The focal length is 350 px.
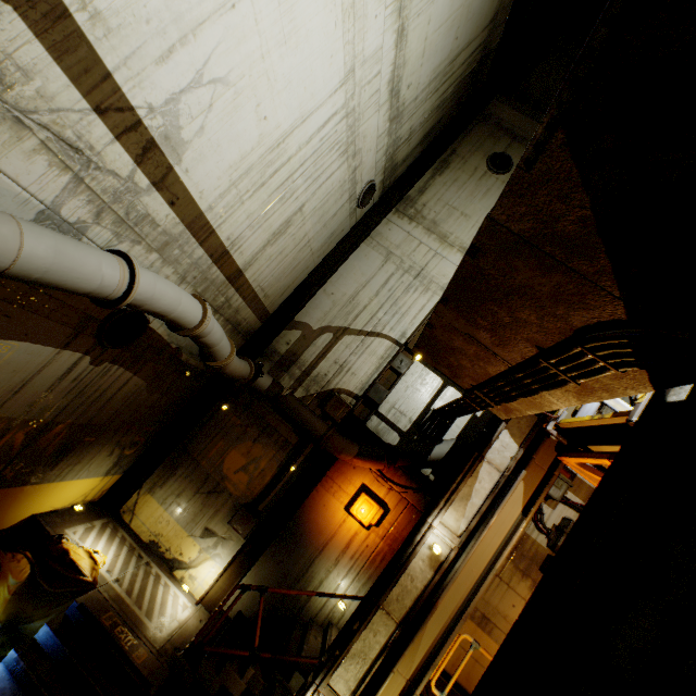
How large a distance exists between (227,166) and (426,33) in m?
5.50

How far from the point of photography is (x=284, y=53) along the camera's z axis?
4.85 m

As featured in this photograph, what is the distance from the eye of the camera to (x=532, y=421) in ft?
21.1

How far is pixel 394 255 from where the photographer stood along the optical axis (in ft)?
34.0

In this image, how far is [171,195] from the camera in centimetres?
482

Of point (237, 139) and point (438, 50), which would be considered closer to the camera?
point (237, 139)

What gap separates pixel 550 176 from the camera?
211 cm

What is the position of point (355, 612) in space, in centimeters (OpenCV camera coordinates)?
(12, 460, 604)

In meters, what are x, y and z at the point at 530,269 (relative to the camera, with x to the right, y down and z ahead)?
(1.48, -0.64, 2.83)

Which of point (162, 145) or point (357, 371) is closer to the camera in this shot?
point (162, 145)

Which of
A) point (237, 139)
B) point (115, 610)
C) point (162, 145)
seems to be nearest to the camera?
point (162, 145)

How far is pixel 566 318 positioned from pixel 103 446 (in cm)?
852

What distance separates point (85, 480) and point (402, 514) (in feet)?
23.5

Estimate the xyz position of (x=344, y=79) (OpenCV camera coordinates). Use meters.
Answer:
(-0.07, -4.73, 6.14)

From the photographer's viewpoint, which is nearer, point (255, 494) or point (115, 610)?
point (115, 610)

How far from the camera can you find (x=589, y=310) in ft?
9.02

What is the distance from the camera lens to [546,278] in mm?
2795

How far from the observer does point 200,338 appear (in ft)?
17.9

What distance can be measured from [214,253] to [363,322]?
4.63 m

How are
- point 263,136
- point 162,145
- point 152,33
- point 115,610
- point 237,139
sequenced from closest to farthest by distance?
1. point 152,33
2. point 162,145
3. point 237,139
4. point 263,136
5. point 115,610

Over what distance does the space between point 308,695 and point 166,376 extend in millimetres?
6190

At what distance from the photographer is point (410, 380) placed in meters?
9.33

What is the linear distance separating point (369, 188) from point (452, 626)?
9.72 metres
